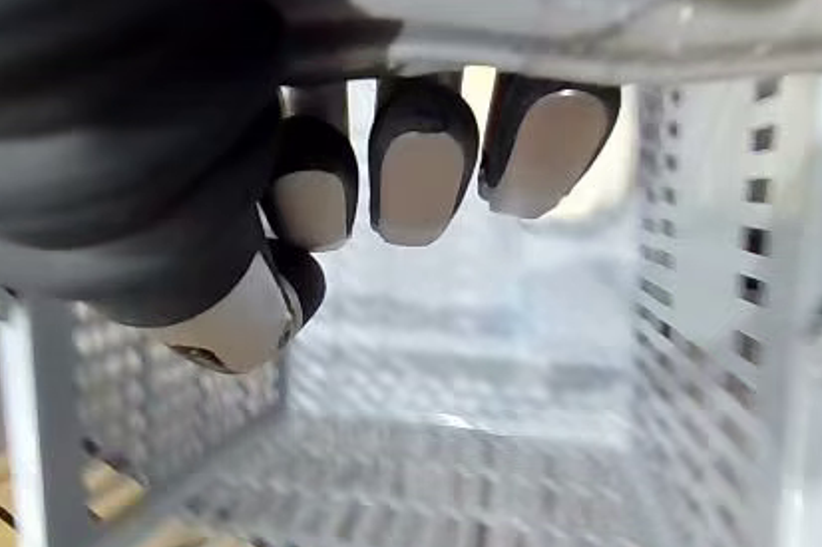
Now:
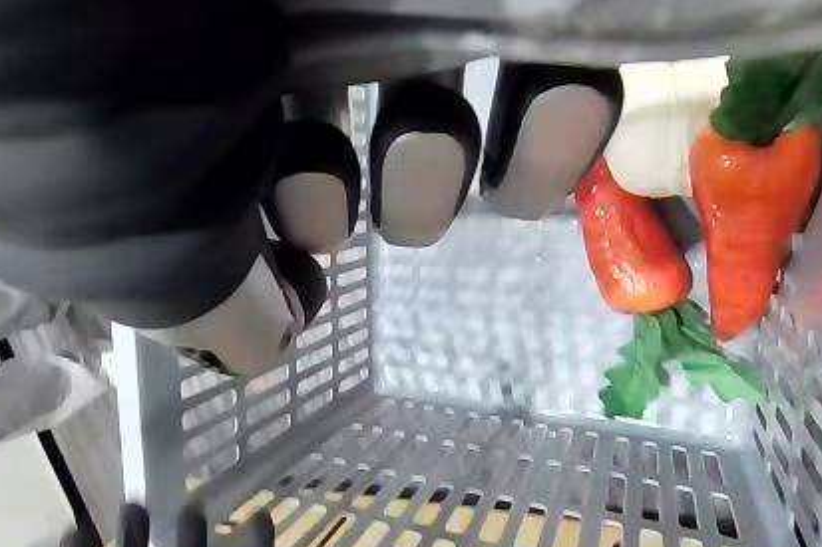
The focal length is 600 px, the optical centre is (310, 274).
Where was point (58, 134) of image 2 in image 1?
on the gripper
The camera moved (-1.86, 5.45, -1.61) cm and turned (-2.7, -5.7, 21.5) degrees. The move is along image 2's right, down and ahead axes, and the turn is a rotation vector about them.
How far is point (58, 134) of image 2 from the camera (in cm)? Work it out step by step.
Same point in image 1: it moves with the camera, so can't triangulate
Depth by eye ≈ 5.3 cm
